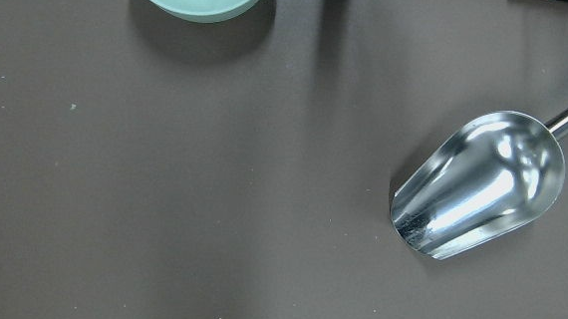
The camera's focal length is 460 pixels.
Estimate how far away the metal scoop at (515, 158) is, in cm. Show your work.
Real size ≈ 9.2 cm
Edges: (495, 113), (540, 214)
Size in pixels = √((540 - 495)² + (214 - 113)²) = 111 px
Distance from the camera = focal length × real size / size in pixels = 460 × 9.2 / 111 = 38.1 cm
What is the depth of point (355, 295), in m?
0.404
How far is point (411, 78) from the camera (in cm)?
43.1
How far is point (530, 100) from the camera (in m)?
0.434
